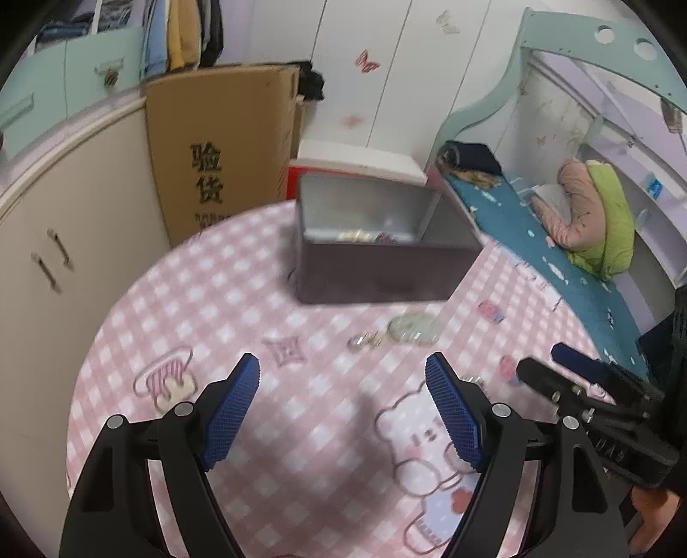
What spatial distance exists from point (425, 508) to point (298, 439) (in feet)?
0.31

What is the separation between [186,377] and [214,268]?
0.332ft

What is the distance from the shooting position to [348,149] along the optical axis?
1.28 meters

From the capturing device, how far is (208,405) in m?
0.07

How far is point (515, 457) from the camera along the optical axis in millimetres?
50

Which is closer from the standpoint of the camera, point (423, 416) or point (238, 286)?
point (423, 416)

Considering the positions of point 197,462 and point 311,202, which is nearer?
point 197,462

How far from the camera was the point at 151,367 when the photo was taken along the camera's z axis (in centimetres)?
14.5

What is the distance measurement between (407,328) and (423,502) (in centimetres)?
13.2

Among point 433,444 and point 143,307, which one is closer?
point 433,444

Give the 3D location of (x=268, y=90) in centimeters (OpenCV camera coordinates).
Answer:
(-19.8, -51.2, 52.7)

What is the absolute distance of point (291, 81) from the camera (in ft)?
2.07

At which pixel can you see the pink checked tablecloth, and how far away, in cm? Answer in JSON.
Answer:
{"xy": [206, 309], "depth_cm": 18.6}

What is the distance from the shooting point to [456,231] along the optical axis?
0.738 ft

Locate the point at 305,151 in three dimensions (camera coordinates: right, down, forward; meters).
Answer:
(-0.195, -0.665, 1.162)

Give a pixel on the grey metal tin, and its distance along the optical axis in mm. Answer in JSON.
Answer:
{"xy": [378, 271], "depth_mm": 187}

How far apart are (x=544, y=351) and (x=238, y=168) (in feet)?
2.78

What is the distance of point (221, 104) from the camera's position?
1.759 feet

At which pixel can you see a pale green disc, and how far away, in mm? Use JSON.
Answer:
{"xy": [412, 329], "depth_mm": 203}

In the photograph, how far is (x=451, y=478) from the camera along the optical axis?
13.5cm
